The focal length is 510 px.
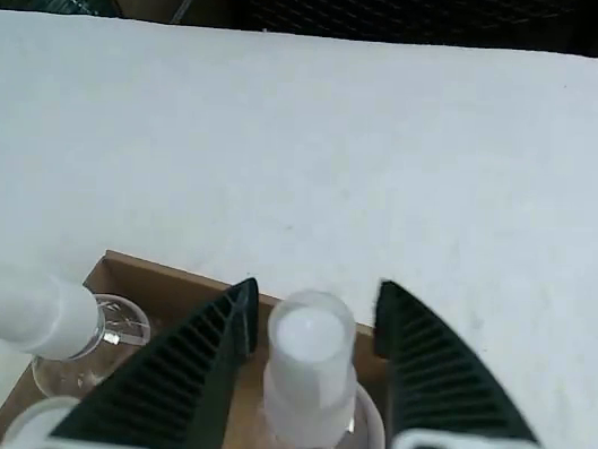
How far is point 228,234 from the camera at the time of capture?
1.060 ft

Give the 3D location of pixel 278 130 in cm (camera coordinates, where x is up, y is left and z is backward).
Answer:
(7.1, 1.5, -38.3)

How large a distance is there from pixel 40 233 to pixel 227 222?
12.1 cm

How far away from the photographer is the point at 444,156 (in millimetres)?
361

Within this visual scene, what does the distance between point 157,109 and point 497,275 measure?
274 millimetres

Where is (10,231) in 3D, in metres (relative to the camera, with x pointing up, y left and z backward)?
(-0.004, 0.187, -0.328)

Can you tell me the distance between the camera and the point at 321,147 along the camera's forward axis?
372 millimetres

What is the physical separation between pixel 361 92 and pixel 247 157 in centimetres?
11.1

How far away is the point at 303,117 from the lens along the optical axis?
0.39 meters

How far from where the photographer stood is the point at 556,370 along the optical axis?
10.50 inches

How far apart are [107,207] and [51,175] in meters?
0.05

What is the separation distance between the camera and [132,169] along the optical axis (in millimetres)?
359

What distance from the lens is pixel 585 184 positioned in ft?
1.12

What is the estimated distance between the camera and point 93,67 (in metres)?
0.43

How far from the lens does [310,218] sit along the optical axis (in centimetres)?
33.1

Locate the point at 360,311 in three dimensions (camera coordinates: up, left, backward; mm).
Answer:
(-49, -35, -289)

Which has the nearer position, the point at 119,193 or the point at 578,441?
the point at 578,441

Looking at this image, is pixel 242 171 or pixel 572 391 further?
pixel 242 171

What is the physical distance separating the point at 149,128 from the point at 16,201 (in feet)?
0.35

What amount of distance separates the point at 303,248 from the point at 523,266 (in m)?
0.13
